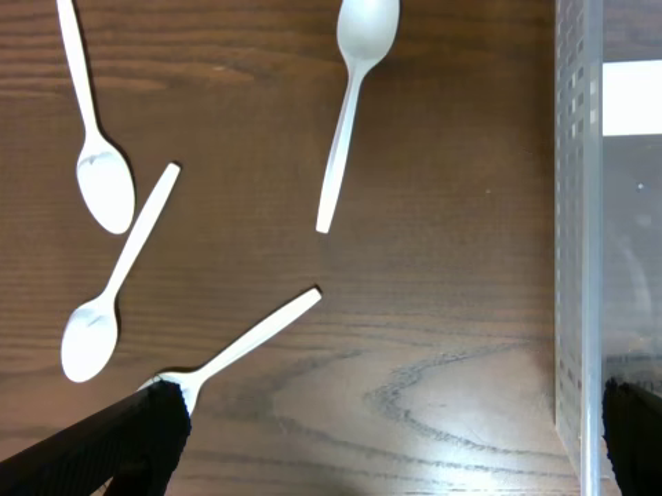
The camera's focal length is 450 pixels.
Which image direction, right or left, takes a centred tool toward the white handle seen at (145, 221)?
left
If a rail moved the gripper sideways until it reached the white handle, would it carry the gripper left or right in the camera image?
left
